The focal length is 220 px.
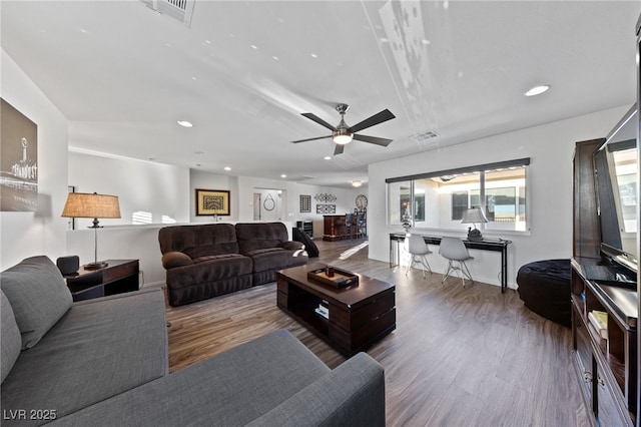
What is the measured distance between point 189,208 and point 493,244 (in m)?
6.91

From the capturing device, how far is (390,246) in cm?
478

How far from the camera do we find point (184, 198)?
5758 mm

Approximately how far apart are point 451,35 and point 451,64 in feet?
1.06

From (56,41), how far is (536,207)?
5.31 meters

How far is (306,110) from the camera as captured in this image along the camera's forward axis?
2520 mm

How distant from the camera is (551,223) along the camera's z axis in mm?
3035

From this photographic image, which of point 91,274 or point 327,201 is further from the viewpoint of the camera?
point 327,201

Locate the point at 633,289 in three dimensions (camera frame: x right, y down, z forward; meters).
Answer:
(1.54, 0.37, 1.08)

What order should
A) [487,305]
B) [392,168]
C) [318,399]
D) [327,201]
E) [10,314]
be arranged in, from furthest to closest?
1. [327,201]
2. [392,168]
3. [487,305]
4. [10,314]
5. [318,399]

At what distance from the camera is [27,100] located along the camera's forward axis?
6.05 ft

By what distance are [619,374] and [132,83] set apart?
3.67m

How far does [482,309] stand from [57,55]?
4.65 m

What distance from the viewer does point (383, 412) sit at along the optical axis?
2.48 ft

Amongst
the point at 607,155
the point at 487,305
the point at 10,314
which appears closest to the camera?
the point at 10,314

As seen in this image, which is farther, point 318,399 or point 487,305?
point 487,305

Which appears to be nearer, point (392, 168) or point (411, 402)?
point (411, 402)

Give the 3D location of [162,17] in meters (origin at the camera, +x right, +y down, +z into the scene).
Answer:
(-0.95, -1.18, 1.32)

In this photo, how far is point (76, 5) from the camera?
1.25m

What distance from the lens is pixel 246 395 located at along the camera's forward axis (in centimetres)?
86

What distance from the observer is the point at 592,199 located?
1837mm

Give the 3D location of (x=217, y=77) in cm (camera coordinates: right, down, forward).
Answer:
(-89, -118, 191)

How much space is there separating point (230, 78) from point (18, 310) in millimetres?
2002
